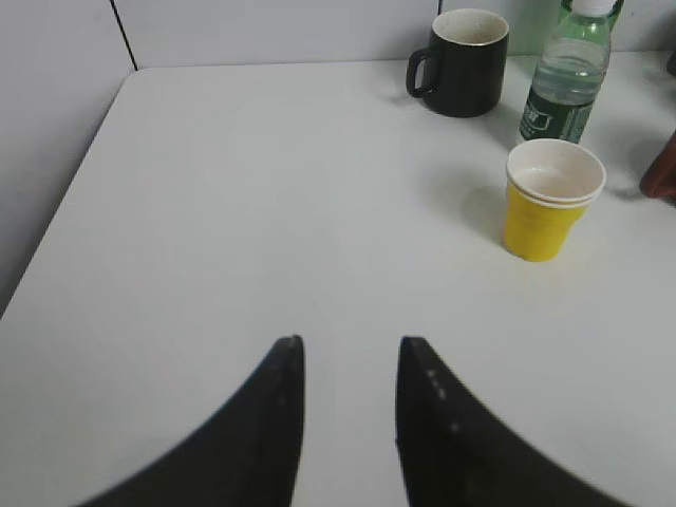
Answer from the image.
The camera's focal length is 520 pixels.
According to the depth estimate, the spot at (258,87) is 64.5 centimeters from the camera.
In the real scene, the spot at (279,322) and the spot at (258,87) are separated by 35.3 centimeters, point to point.
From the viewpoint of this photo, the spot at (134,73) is 68.0 centimeters away.
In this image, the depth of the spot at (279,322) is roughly 40.3 centimeters.
